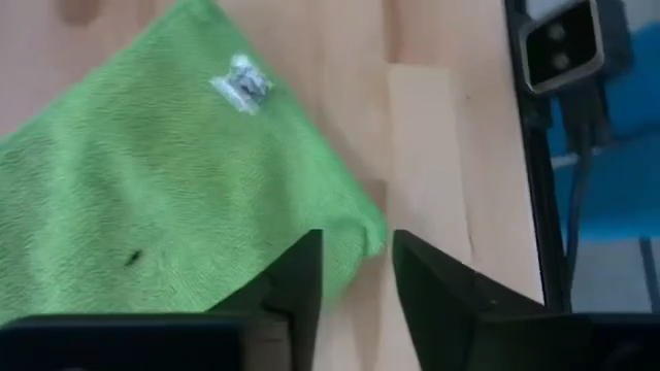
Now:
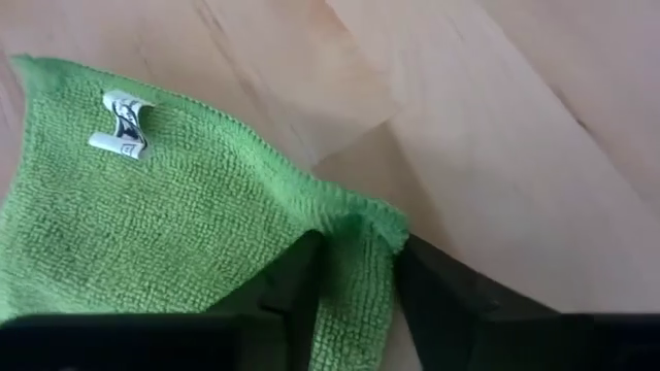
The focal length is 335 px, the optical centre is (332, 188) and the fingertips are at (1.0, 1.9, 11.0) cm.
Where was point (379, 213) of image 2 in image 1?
[373, 219]
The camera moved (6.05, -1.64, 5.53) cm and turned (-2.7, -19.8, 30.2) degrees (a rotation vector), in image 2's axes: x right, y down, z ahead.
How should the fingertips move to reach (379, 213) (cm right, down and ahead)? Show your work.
Match in image 1: (373, 219)
Lens distortion: small
With the camera's turn undone = (373, 219) rotated by (2.7, 19.8, -30.2) degrees = (503, 146)
Disparity in x = 503 − 379 = 124 px
Pixels from centre = 503 − 332 = 171 px
Depth = (focal length × move right − pixels from centre × move ahead) ÷ disparity = (335 × 6.05 − 171 × 5.53) ÷ 124 = (2026.75 − 945.63) ÷ 124 = 1081.12 ÷ 124 = 8.7 cm
Right of the camera = (x − centre x) × depth ÷ focal length = (379 − 332) × 8.7 ÷ 335 = 1.2 cm
Down from the camera = (y − centre y) × depth ÷ focal length = (213 − 188) × 8.7 ÷ 335 = 0.6 cm
Offset = (right, down, depth) − fingertips = (1.2, 0.6, 8.7) − (1.0, 1.9, 11.0) = (0.2, -1.3, -2.3) cm
Would closing now pinch that exact spot? no
